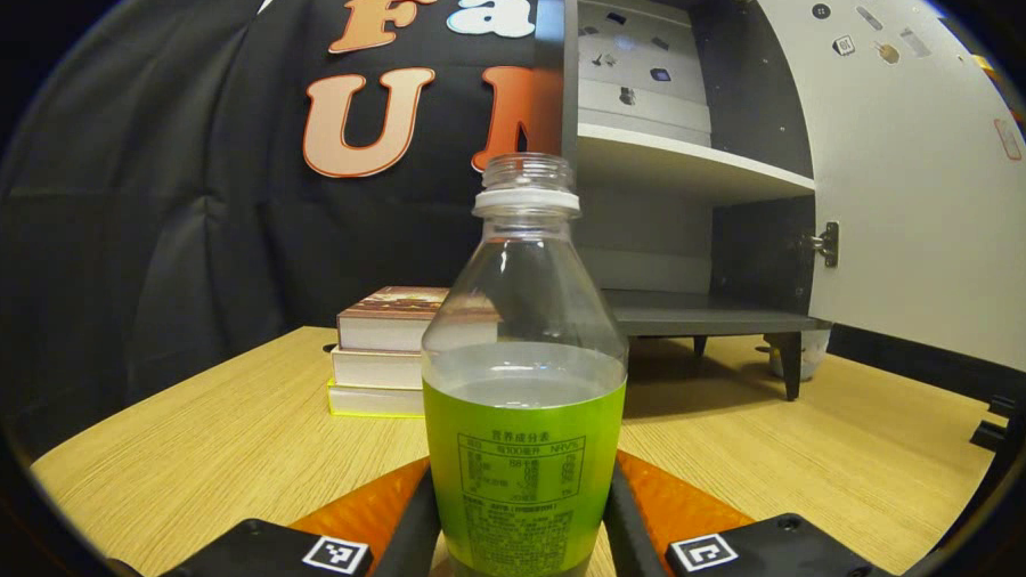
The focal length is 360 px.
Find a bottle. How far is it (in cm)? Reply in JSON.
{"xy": [523, 390], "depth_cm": 8.7}
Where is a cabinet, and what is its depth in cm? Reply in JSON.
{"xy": [670, 173], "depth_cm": 42.7}
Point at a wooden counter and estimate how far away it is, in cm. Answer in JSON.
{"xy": [226, 436], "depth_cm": 24.8}
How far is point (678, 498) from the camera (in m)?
0.091
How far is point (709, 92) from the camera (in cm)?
62.0
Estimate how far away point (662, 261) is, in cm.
63.7
